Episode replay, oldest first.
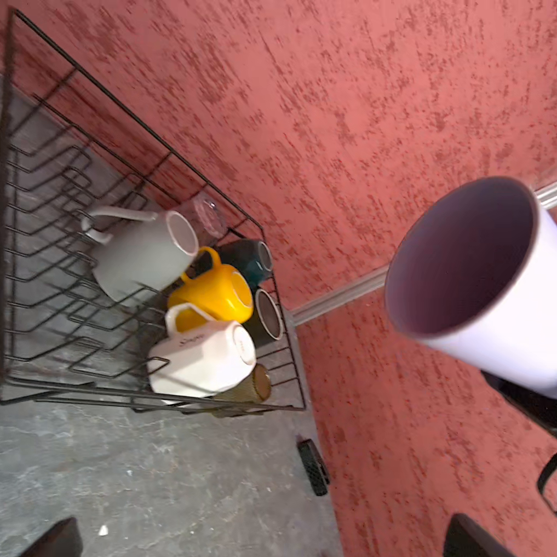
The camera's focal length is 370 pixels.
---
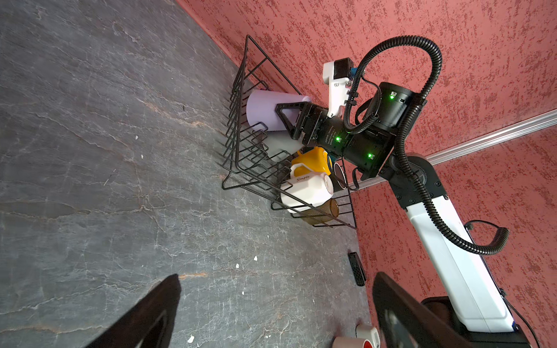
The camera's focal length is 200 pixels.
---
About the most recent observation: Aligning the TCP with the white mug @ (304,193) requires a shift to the right.
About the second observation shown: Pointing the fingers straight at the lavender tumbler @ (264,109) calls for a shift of eighteen millimetres left and fifteen millimetres up.
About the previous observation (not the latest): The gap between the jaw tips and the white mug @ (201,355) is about three hundred twenty-two millimetres.
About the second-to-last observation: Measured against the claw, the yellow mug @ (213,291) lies left.
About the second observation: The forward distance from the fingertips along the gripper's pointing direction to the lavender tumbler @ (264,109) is three hundred fifty-eight millimetres.
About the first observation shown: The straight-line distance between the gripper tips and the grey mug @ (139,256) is three hundred fifty-four millimetres.
